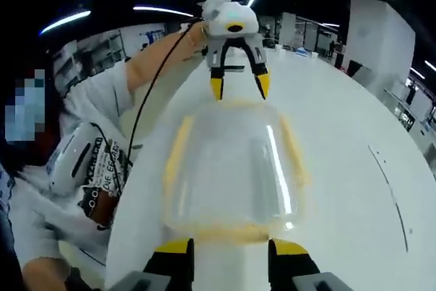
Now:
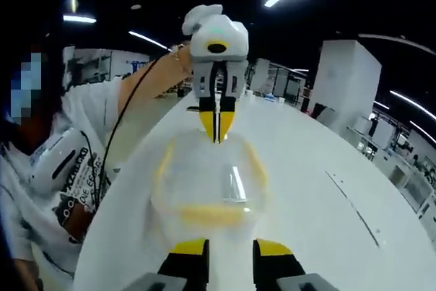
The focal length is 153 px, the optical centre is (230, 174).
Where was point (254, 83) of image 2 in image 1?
[282, 37]
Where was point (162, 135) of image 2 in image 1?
[182, 105]
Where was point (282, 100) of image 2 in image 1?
[315, 54]
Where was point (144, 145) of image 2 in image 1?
[163, 120]
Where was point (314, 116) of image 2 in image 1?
[350, 74]
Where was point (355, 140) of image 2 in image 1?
[392, 104]
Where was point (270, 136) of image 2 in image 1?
[306, 97]
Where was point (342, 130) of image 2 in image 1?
[379, 92]
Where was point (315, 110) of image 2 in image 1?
[350, 67]
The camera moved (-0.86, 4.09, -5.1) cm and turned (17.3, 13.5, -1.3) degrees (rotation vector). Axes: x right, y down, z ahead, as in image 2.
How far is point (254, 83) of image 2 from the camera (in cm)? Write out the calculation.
Same point in image 1: (282, 37)
Lens distortion: too large to triangulate
Estimated depth: about 505.0 cm
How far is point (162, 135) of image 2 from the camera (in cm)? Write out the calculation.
Same point in image 1: (182, 105)
Lens distortion: too large to triangulate
Estimated depth: about 44.6 cm
